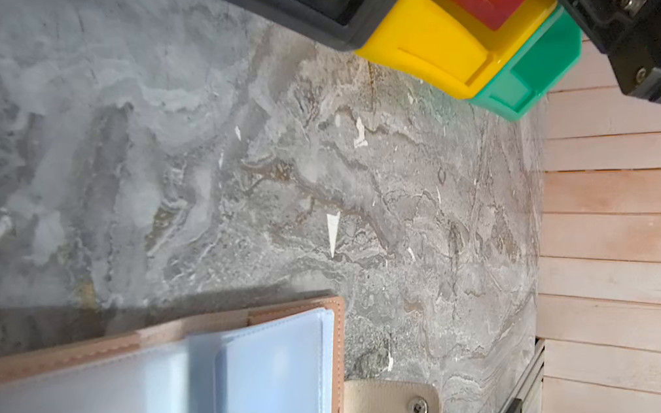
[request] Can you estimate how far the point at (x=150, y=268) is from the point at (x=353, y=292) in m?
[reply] 0.106 meters
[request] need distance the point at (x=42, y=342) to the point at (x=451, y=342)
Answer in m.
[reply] 0.279 meters
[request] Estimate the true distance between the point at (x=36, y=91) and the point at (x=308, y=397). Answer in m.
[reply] 0.119 meters
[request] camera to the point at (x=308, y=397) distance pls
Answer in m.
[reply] 0.172 meters
